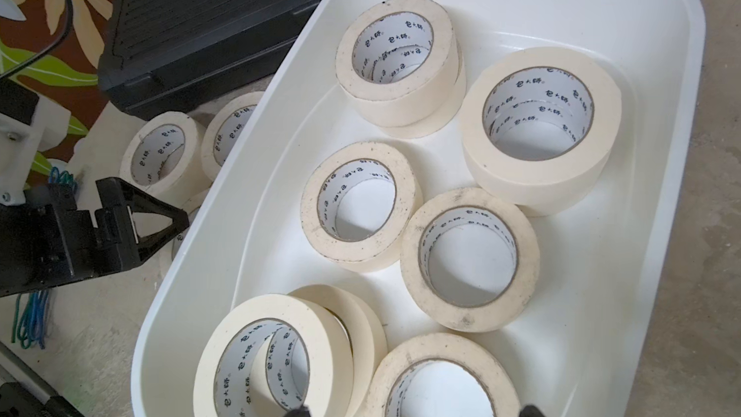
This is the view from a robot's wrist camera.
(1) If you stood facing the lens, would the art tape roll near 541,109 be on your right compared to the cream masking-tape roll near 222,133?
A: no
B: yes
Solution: A
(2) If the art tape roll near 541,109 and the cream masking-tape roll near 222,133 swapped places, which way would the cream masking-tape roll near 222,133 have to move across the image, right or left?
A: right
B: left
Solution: A
